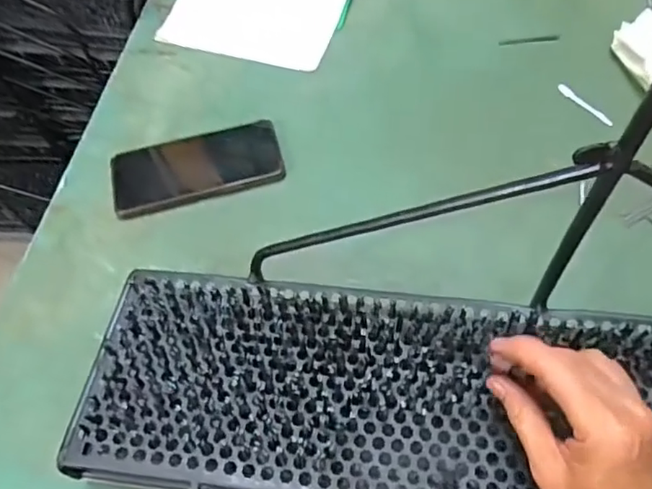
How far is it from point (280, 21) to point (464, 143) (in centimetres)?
27.1

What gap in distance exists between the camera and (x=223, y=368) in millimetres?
396

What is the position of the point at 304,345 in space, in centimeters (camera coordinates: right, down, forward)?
(-1.5, 6.9, 39.6)

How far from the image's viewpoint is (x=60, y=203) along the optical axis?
56.8cm

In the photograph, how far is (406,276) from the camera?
19.35 inches

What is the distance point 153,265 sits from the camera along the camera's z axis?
52.7cm

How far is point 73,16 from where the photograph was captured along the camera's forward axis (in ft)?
3.41

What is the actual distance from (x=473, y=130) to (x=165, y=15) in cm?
39.8

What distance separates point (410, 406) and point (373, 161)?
0.28 m

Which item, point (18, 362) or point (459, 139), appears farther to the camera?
point (459, 139)

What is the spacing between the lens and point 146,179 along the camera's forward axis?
0.57 meters

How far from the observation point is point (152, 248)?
0.54 m

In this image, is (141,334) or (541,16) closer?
(141,334)

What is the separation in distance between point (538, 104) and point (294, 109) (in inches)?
10.10

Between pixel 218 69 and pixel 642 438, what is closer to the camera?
pixel 642 438

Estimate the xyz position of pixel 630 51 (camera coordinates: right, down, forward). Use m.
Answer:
(0.315, -0.200, 0.582)

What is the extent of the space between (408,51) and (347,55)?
6.8 centimetres

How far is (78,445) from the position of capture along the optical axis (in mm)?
376

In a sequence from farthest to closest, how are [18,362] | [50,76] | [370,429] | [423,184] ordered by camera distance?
[50,76] > [423,184] > [18,362] > [370,429]

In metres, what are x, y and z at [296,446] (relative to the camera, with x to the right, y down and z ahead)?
(-0.018, 0.126, 0.364)

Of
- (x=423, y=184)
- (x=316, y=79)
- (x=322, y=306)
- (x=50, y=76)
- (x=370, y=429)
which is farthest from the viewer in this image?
(x=50, y=76)

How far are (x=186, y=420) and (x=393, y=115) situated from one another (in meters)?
0.37

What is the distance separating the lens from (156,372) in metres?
0.40
